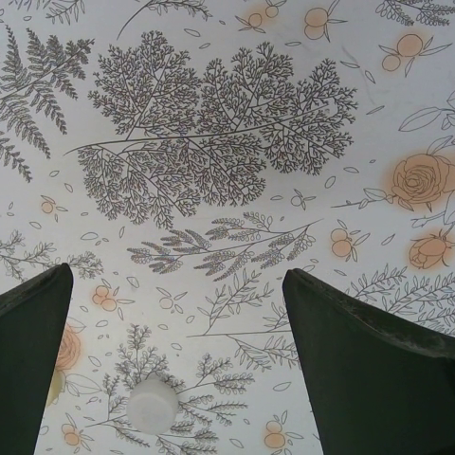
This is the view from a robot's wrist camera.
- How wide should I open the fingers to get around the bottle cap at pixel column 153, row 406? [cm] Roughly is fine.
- 3 cm
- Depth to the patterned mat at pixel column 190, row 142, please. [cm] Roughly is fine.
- 21 cm
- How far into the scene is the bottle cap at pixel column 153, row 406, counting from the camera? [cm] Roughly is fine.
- 23 cm
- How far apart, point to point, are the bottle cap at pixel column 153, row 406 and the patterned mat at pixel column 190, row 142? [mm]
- 162 mm
